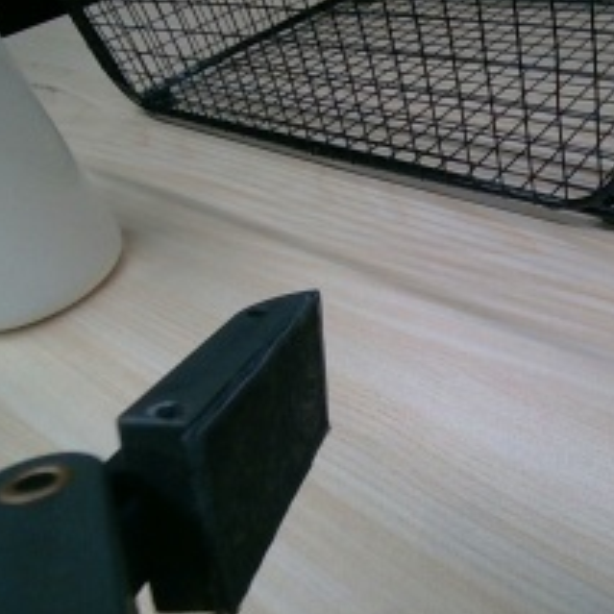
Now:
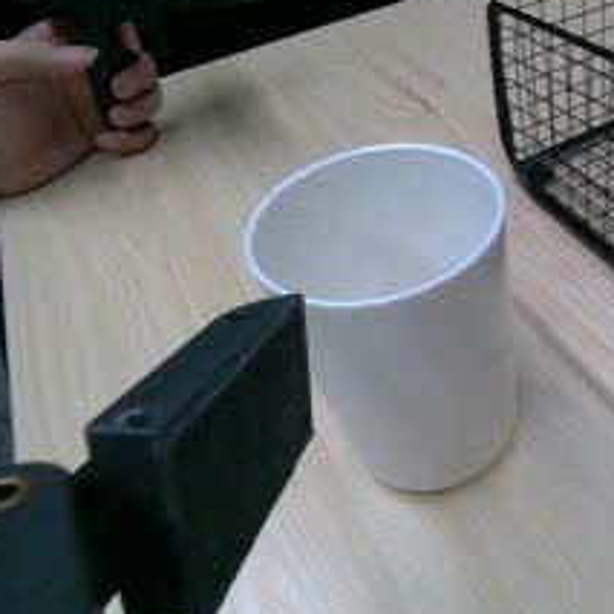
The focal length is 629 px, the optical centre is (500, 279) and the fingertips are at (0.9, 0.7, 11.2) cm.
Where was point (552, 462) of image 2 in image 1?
[163, 268]
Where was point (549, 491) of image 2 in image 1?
[158, 286]
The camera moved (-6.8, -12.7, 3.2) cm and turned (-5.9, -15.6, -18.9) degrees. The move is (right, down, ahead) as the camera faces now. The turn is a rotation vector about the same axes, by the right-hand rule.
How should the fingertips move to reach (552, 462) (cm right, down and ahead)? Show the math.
Same point in image 1: (163, 268)
Lens distortion: small
With the camera's turn undone = (163, 268) rotated by (5.9, 15.6, 18.9) degrees = (383, 134)
Shift in y = 134 - 462 = -328 px
Pixels from centre = 134 - 279 = -145 px
Depth = (focal length × move down - pixels from centre × move ahead) / shift = (629 × (-12.7) - (-145) × 3.2) / (-328) = (-7988.3 - (-464)) / (-328) = -7524.3 / (-328) = 22.9 cm
Right of the camera = (x - centre x) × depth / focal length = (552 - 500) × 22.9 / 629 = 1.9 cm
Down from the camera = (y - centre y) × depth / focal length = (462 - 279) × 22.9 / 629 = 6.7 cm
From the fingertips = (right, down, depth) - fingertips = (1.9, 6.7, 22.9) - (0.9, 0.7, 11.2) = (1.0, 6.0, 11.7) cm
If I closed now, would that point be between the fingertips? no
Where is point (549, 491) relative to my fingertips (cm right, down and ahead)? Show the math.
Same point in image 1: (158, 286)
Lens distortion: small
With the camera's turn undone = (158, 286) rotated by (5.9, 15.6, 18.9) degrees = (375, 149)
Shift in y = 149 - 491 = -342 px
Pixels from centre = 149 - 279 = -130 px
Depth = (focal length × move down - pixels from centre × move ahead) / shift = (629 × (-12.7) - (-130) × 3.2) / (-342) = (-7988.3 - (-416)) / (-342) = -7572.3 / (-342) = 22.1 cm
Right of the camera = (x - centre x) × depth / focal length = (549 - 500) × 22.1 / 629 = 1.7 cm
Down from the camera = (y - centre y) × depth / focal length = (491 - 279) × 22.1 / 629 = 7.4 cm
From the fingertips = (right, down, depth) - fingertips = (1.7, 7.4, 22.1) - (0.9, 0.7, 11.2) = (0.8, 6.7, 10.9) cm
If I closed now, would that point be between the fingertips? no
